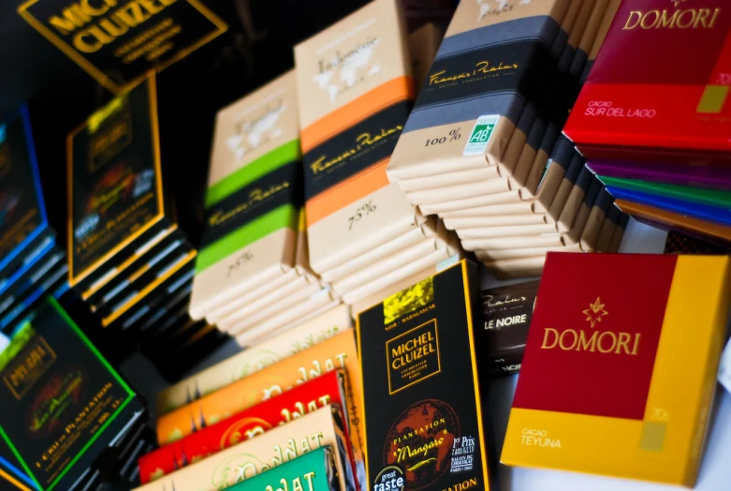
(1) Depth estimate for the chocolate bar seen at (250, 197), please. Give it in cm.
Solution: 68
